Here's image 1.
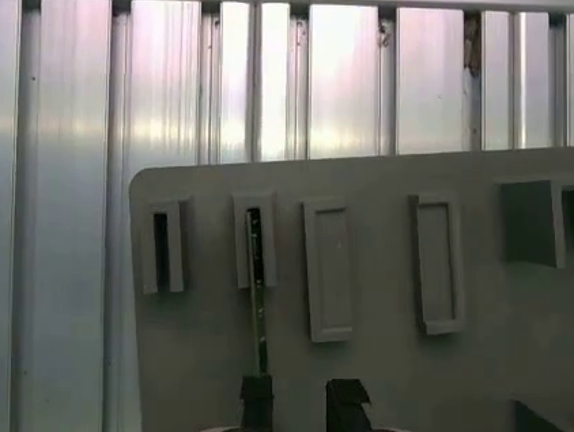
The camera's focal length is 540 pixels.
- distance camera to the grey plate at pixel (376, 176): 23.3 centimetres
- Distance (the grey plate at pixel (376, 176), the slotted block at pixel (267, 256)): 6.1 centimetres
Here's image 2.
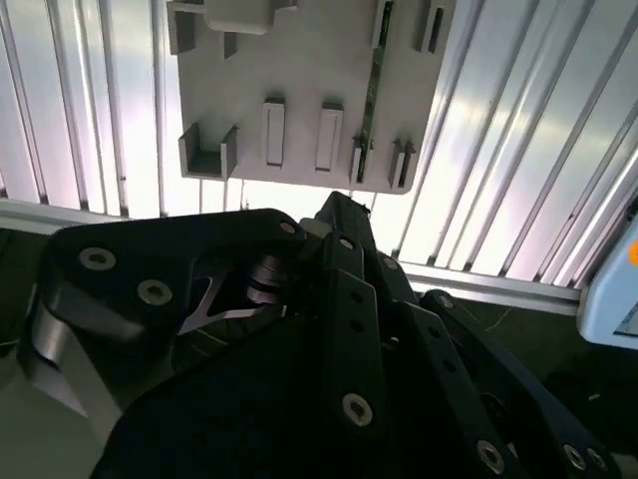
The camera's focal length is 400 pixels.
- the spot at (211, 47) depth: 30.3 centimetres
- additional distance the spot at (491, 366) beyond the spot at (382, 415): 3.7 centimetres
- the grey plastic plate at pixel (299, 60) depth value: 30.7 centimetres
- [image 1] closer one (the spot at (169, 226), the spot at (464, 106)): the spot at (169, 226)
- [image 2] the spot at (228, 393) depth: 6.6 centimetres
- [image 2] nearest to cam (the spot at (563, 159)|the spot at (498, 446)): the spot at (498, 446)
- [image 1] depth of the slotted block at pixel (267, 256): 21.0 centimetres
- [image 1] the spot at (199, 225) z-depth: 22.7 centimetres
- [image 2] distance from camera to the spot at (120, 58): 31.8 centimetres
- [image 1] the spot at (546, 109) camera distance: 24.9 centimetres
